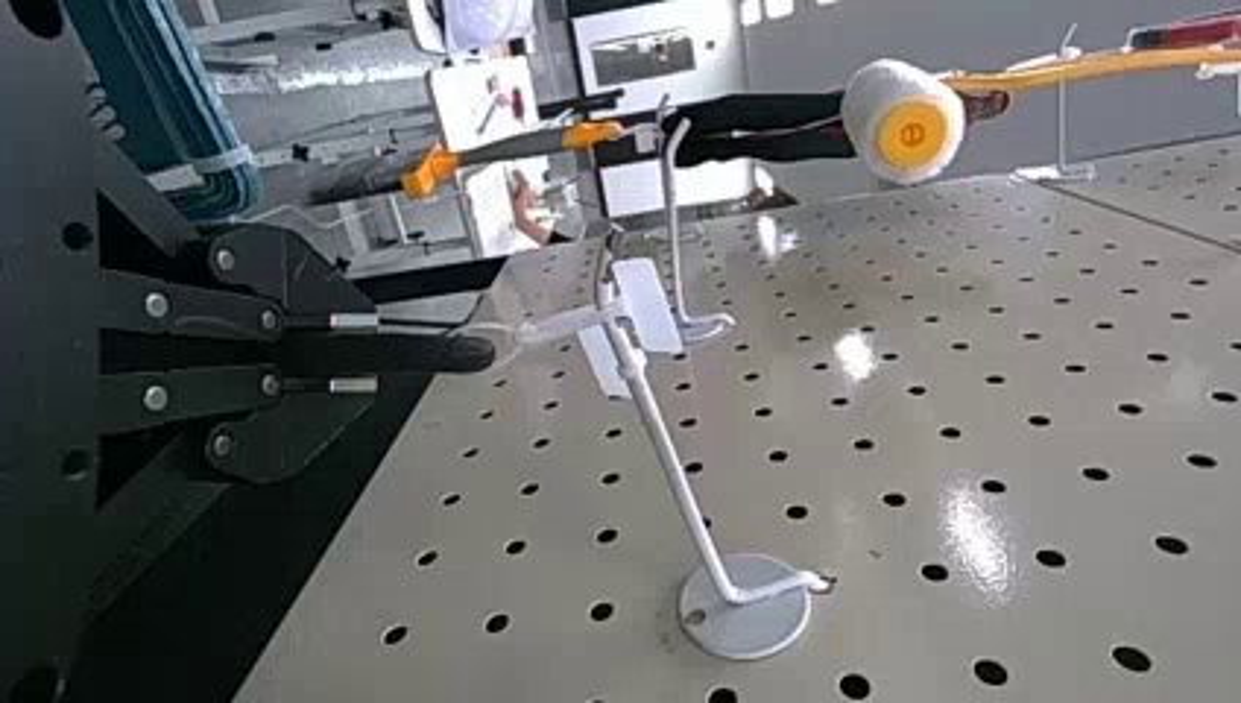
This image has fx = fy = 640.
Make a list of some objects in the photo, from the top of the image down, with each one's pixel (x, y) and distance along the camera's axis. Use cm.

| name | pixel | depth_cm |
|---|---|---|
| white paint roller | [900, 118] | 24.6 |
| white metal stand | [1058, 174] | 45.9 |
| orange black tool | [408, 174] | 43.6 |
| white metal stand | [747, 604] | 16.1 |

